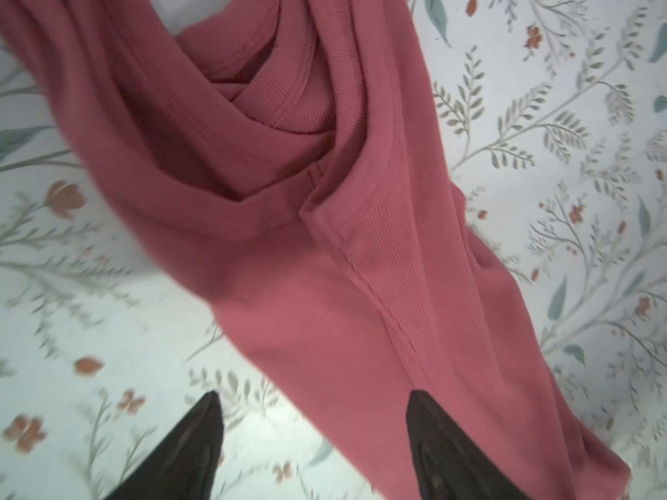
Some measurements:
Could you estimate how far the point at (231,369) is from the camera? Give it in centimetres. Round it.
15
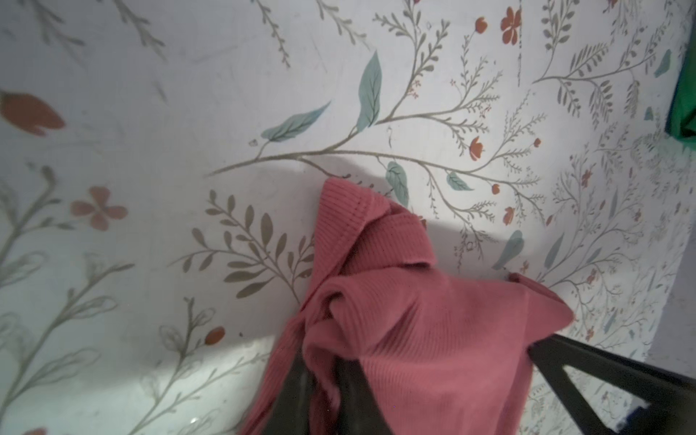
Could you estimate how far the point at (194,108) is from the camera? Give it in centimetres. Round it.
8
